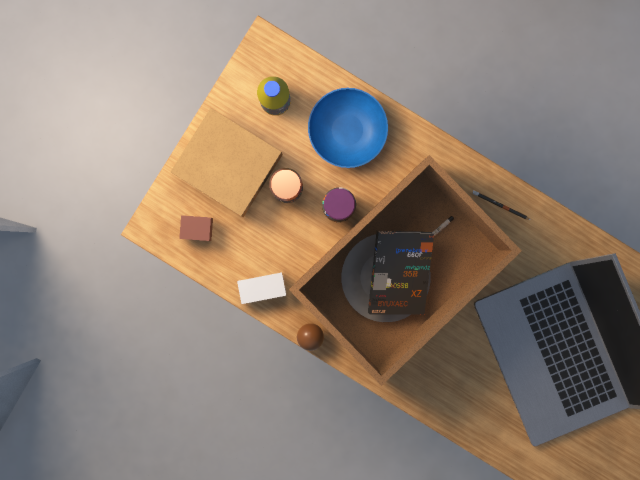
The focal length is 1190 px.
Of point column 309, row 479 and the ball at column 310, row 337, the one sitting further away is point column 309, row 479.
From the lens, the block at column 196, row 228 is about 2.44 m away.
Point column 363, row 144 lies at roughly 2.49 m from the camera.
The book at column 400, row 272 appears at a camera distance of 2.42 m.
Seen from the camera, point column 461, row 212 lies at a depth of 2.49 m.
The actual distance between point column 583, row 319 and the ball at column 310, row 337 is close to 0.57 m.
